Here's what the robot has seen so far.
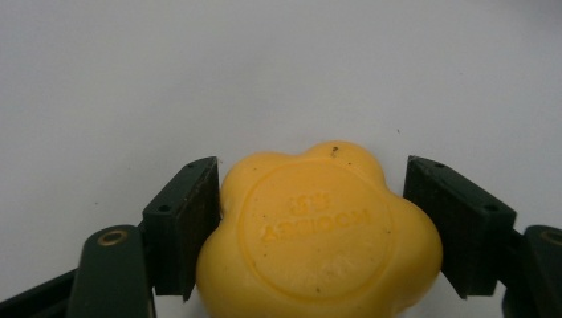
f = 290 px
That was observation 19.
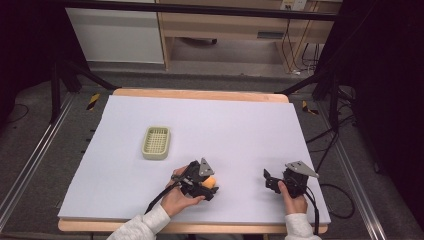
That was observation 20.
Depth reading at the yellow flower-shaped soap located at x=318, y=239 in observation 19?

7.1 centimetres

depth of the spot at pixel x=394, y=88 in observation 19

13.7 centimetres

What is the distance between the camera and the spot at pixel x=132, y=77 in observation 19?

14.7 centimetres

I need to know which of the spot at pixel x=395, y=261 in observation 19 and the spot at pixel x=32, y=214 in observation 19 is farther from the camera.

the spot at pixel x=32, y=214 in observation 19

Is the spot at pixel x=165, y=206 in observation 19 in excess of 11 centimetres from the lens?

nope

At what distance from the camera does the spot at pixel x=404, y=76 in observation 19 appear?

13.9 centimetres

